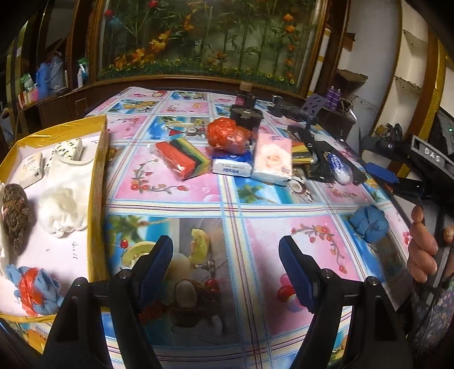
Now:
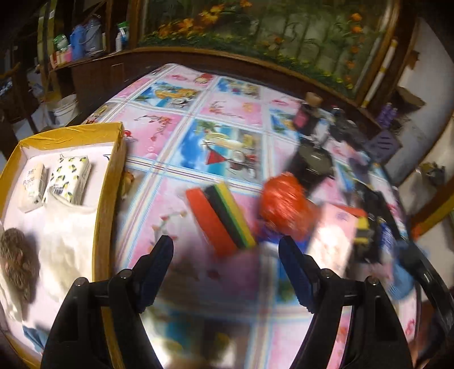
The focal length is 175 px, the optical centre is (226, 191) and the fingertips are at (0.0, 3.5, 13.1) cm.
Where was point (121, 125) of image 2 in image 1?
[105, 119]
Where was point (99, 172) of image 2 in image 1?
[90, 150]
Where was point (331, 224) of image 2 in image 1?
[267, 143]
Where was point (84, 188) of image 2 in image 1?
[79, 157]
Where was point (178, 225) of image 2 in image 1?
[152, 167]
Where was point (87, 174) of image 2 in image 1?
[81, 151]
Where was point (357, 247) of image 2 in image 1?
[306, 167]
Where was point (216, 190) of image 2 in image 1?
[177, 141]
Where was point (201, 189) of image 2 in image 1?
[166, 142]
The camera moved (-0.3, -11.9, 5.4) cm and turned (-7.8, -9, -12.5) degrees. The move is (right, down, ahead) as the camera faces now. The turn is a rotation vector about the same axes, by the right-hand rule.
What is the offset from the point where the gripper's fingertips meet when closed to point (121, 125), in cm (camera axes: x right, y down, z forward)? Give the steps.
Same point in image 1: (105, 119)
Lens distortion: too large to triangulate
Estimated depth ~ 18.8 cm
Right of the camera ~ -13.8 cm
Down from the camera ~ -8.6 cm
Offset = (right, down, depth) - fingertips = (-13.8, -8.6, 18.8) - (0.0, 3.5, 13.1) = (-13.8, -12.1, 5.7) cm
Between the fingers? no
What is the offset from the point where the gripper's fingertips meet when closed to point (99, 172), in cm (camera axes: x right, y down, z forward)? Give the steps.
Same point in image 1: (90, 150)
Lens distortion: too large to triangulate
Estimated depth ~ 18.5 cm
Right of the camera ~ -16.7 cm
Down from the camera ~ -2.4 cm
Offset = (right, down, depth) - fingertips = (-16.7, -2.4, 18.5) - (0.0, 3.5, 13.1) = (-16.7, -5.9, 5.4) cm
Between the fingers? no
